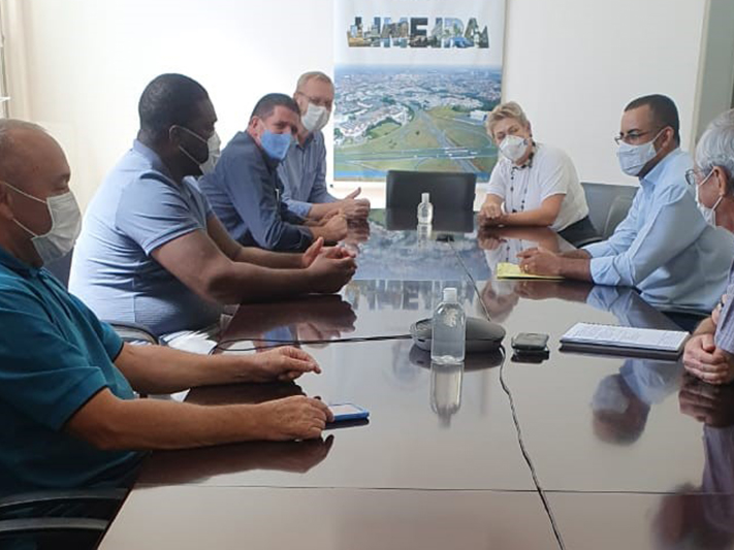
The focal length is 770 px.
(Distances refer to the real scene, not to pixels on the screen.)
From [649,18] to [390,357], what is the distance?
4026mm

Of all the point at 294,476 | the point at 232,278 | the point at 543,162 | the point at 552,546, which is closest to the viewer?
the point at 552,546

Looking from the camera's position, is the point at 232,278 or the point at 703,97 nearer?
the point at 232,278

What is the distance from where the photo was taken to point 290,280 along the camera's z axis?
91.8 inches

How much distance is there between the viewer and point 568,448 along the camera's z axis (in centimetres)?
133

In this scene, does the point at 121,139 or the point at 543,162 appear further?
the point at 121,139

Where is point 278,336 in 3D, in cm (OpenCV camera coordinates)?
(-23, 16, 197)

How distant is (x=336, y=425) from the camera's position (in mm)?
1408

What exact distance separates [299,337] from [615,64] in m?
3.83

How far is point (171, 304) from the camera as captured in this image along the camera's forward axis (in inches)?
95.4

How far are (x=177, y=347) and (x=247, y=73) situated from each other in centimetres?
307

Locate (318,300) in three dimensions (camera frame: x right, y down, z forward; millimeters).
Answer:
(-148, 78, 2346)

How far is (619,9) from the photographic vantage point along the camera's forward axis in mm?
4950

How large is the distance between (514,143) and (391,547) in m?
3.44

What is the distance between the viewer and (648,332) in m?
1.99

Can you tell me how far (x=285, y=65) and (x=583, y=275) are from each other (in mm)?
3013

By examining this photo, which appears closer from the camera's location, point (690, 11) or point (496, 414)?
point (496, 414)

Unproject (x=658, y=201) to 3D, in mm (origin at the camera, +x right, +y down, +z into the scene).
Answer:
(981, -247, 2620)

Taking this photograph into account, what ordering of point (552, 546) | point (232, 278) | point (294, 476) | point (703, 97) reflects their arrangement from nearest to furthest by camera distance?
point (552, 546) < point (294, 476) < point (232, 278) < point (703, 97)

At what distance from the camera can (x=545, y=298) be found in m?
2.42

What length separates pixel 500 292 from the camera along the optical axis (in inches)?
97.3

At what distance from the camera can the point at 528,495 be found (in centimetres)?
116

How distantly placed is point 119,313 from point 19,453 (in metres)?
1.07
